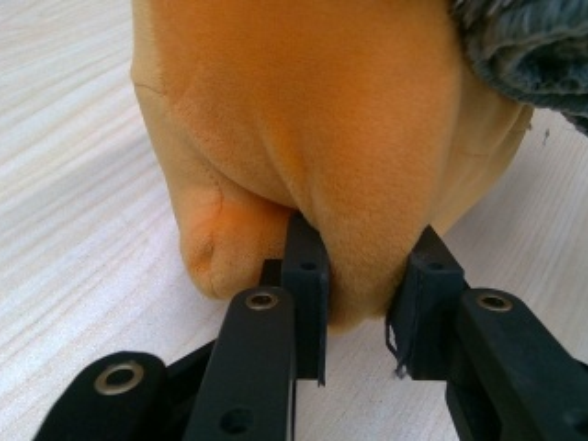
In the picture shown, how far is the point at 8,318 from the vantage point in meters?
0.138

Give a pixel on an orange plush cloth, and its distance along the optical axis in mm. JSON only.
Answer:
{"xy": [326, 120], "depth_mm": 74}

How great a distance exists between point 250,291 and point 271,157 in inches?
1.09

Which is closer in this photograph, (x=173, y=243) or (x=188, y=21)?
(x=188, y=21)

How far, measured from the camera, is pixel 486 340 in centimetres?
5.9

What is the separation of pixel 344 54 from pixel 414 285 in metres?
0.051

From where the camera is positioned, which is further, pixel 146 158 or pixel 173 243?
pixel 146 158

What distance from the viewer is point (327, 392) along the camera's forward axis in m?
0.131

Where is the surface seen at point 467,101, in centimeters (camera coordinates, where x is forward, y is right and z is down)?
(7.8, 3.5, -2.4)

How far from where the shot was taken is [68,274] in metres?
0.148

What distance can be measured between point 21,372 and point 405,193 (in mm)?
129

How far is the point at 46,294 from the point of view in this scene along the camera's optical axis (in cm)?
14.3

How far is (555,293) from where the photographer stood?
0.523ft

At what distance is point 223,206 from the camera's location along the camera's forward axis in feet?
0.330

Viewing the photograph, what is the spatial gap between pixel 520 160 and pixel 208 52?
180 mm

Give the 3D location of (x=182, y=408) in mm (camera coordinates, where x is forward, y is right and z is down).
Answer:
(63, -17, 30)

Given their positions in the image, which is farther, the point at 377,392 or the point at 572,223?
the point at 572,223

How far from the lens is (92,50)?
0.221m
